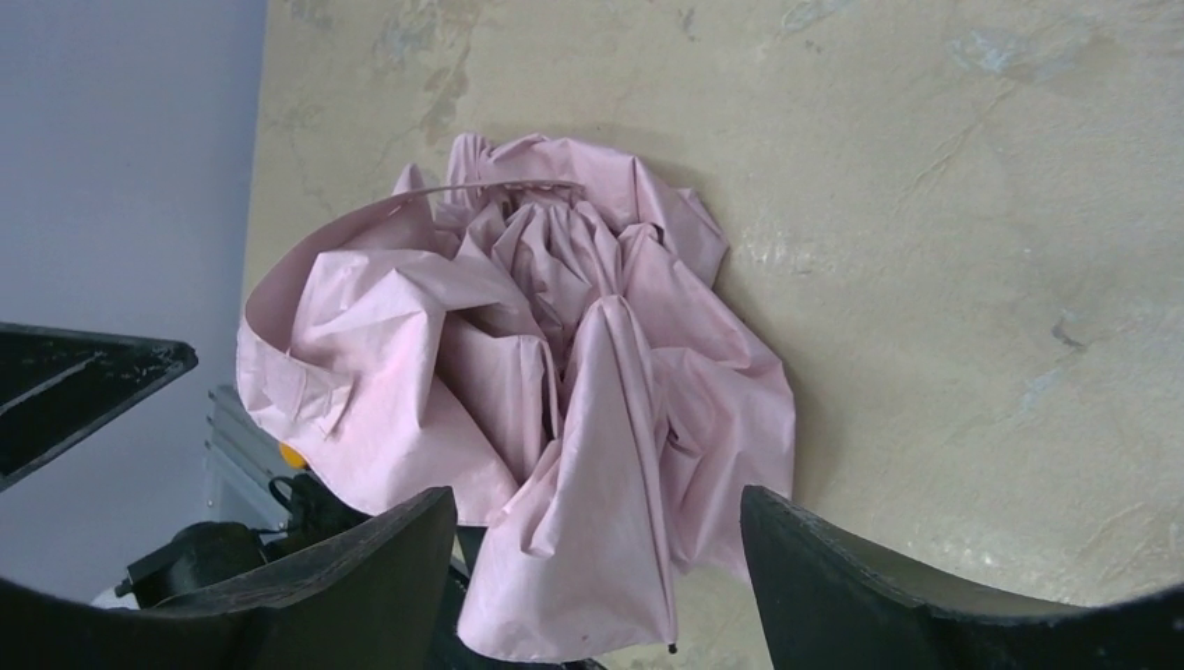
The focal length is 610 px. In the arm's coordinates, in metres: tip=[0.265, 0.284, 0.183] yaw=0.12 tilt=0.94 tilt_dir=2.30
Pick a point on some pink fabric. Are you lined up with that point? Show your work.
Pink fabric: at (499, 352)
Going straight down, the gripper lands at: (797, 424)
Gap right in the picture ~ -0.073 m
Gap up in the picture ~ 0.032 m
Picture right, in the arm's axes = (cos(yaw), sin(yaw)) = (cos(0.12), sin(0.12)) = (0.993, 0.120)
Picture up, in the arm's axes = (-sin(yaw), cos(yaw)) = (-0.120, 0.993)
Move = gap right * picture right + gap up * picture up = -0.073 * (0.993, 0.120) + 0.032 * (-0.120, 0.993) = (-0.076, 0.023) m
Goal = tip + move = (0.265, 0.284) + (-0.076, 0.023) = (0.189, 0.307) m
Length of the move = sqrt((-0.076)**2 + 0.023**2) = 0.079 m
Lined up (within 0.02 m)? 0.079 >= 0.02, so no
